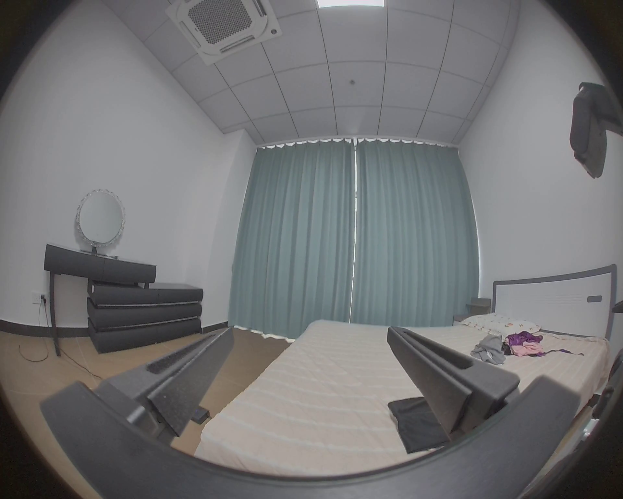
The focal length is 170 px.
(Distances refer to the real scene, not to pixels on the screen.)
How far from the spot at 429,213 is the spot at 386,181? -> Straight-line distance, the spot at 386,181 to the spot at 429,213: 0.69 m.
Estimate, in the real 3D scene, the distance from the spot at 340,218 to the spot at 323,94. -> Measured in 3D, the distance from the spot at 340,218 to the spot at 323,94 is 1.54 m.
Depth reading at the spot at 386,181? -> The estimated depth of the spot at 386,181 from the camera is 2.00 m.
